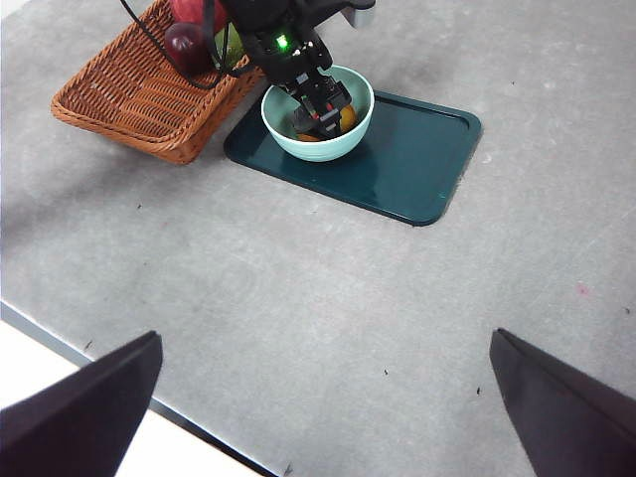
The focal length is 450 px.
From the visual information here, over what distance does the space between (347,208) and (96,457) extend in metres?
0.39

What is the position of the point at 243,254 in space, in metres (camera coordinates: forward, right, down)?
(0.449, -0.082, 0.018)

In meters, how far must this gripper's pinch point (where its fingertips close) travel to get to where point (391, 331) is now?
0.28

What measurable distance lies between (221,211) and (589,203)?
373 millimetres

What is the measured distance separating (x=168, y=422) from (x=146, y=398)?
0.29m

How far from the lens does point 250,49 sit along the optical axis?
0.40 metres

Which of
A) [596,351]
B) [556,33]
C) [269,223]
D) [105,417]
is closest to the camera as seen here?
[105,417]

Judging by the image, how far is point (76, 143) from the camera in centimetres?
56.0

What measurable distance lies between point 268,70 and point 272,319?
8.92 inches

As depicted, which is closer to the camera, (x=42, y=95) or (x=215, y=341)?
(x=215, y=341)

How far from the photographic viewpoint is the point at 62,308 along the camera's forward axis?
0.44 meters

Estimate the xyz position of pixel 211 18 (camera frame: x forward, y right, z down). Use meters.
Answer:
(0.457, -0.117, -0.222)

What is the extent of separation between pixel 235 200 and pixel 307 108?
0.13m

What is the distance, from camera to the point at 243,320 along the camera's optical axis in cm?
41.1

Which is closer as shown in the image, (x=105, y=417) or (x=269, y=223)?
(x=105, y=417)

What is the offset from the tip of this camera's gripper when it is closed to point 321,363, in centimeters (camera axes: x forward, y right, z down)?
(26.0, -0.5, 7.8)

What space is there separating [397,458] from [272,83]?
0.34 meters

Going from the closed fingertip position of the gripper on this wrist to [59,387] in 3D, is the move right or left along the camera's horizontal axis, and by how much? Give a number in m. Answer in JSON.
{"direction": "left", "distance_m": 0.055}

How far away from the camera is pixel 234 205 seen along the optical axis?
0.48 metres

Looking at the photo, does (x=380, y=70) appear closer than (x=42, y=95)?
Yes

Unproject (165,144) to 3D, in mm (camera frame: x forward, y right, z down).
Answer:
(459, -164, -95)

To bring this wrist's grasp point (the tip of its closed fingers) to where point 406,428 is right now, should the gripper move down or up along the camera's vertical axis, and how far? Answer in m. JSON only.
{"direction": "down", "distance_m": 0.120}

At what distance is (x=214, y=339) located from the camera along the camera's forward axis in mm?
404

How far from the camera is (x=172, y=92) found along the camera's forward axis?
1.900 feet

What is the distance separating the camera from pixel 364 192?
47.0 centimetres

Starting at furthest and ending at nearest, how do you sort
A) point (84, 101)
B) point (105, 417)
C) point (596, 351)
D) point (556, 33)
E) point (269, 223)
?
point (556, 33)
point (84, 101)
point (269, 223)
point (596, 351)
point (105, 417)

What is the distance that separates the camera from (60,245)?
0.48 metres
